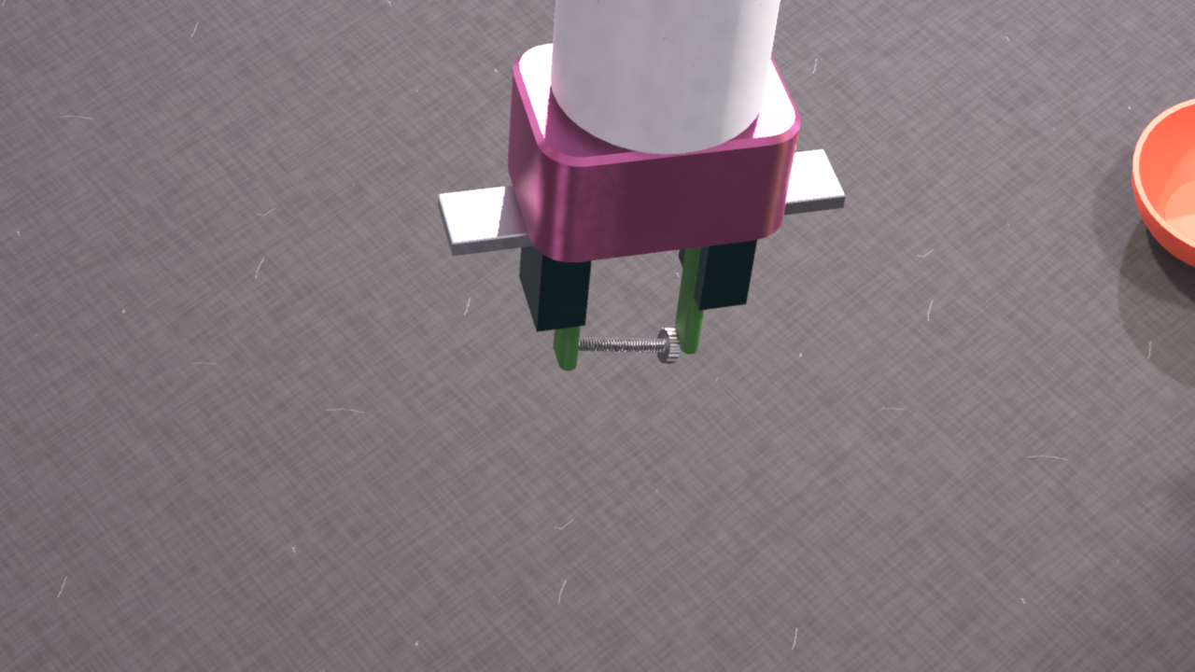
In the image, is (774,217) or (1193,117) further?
(1193,117)

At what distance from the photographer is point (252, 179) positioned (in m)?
1.212

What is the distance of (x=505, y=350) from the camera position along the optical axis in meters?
1.150

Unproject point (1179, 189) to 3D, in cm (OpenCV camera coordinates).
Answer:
(31.9, -8.0, 119.9)

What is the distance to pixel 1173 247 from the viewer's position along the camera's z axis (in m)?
1.143

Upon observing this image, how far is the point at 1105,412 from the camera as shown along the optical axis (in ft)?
3.699

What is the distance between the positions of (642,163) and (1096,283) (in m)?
0.596

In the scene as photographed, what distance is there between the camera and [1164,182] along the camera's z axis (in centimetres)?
119.5

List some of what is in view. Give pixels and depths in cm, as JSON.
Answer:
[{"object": "bolt", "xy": [659, 345], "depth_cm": 73.3}]

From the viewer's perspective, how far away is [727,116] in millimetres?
624

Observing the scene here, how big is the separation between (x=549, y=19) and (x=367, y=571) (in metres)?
0.368

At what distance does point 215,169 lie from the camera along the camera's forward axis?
121.7 cm

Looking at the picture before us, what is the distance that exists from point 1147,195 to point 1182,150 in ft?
0.122

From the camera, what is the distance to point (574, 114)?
631mm

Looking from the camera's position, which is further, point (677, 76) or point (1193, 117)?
point (1193, 117)

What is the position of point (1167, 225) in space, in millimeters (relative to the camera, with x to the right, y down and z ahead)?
(296, -57, 1137)

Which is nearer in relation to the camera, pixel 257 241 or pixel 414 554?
pixel 414 554

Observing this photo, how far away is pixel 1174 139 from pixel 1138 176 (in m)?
0.054
